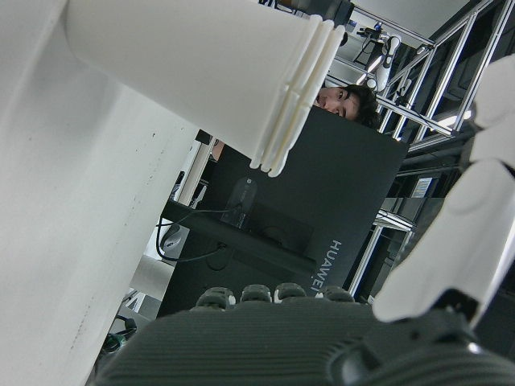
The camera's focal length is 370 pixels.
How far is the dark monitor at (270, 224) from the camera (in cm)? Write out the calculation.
Actual span ≈ 31.2 cm
Endpoints: (205, 193), (352, 263)
Span in pixels = √((352 − 205)² + (263 − 193)²) = 163 px
Depth = focal length × actual span / span in pixels = 370 × 31.2 / 163 = 70.8 cm
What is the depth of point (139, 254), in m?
0.512
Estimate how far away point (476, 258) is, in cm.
8.5
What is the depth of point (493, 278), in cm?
8.3
